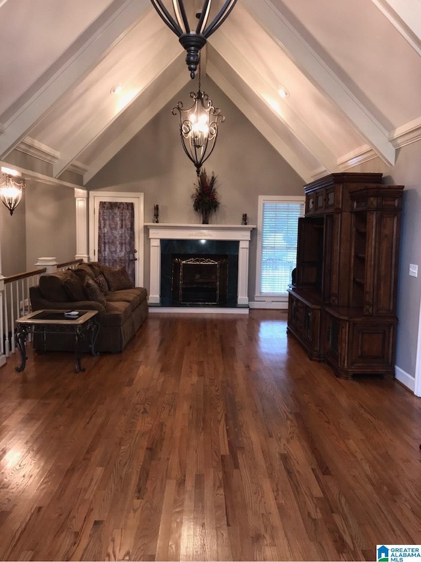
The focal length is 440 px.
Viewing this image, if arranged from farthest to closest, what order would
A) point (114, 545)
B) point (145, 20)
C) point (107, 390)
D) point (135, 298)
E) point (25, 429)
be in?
point (135, 298) → point (145, 20) → point (107, 390) → point (25, 429) → point (114, 545)

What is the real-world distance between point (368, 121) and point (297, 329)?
3.02 meters

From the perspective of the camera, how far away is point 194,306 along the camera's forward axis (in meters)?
8.57

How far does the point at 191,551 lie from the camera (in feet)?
7.21

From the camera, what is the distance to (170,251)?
8.63 meters

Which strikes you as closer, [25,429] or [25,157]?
[25,429]

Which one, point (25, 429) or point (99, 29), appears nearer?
point (25, 429)

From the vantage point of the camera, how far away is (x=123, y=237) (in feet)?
28.9

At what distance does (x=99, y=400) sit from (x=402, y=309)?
3.27 m

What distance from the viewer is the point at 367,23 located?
3.80 m

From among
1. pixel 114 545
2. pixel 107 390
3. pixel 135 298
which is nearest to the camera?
pixel 114 545

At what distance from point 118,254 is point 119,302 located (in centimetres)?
286

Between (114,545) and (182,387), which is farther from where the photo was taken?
(182,387)

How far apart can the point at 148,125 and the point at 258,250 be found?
3265 millimetres

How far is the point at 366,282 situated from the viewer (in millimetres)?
4824

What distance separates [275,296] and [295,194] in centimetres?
209

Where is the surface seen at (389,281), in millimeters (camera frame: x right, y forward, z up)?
(1945, 4777, 0)

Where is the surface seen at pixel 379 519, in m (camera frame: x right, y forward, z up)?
(0.94, 2.46, -1.33)

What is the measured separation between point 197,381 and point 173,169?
521 cm

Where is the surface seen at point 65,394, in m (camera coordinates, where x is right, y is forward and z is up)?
(-1.39, 4.21, -1.09)

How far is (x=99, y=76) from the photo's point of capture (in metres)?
5.59

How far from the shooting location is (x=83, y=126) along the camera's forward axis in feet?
21.7

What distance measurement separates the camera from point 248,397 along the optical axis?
426 centimetres
